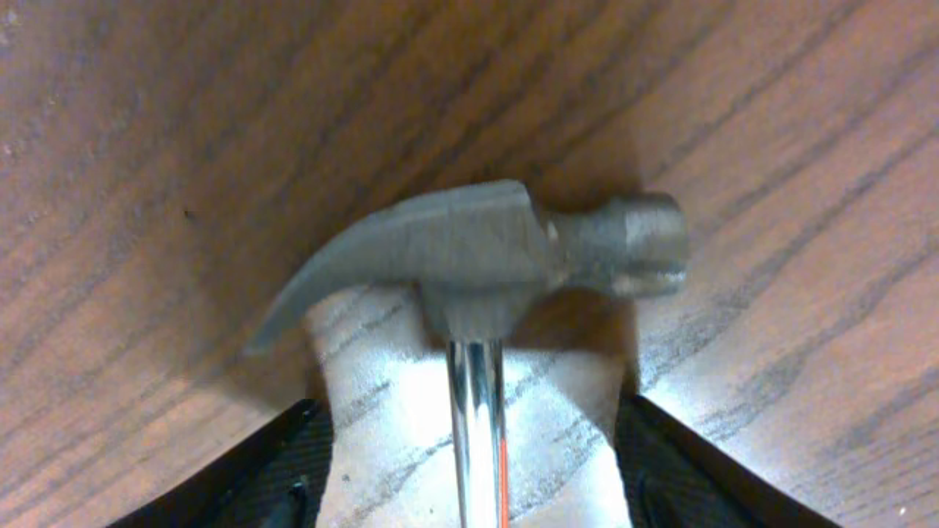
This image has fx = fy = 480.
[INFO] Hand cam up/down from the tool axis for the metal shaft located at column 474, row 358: Up
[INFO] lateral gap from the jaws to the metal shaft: Right by 2 mm
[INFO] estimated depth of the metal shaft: 81 mm
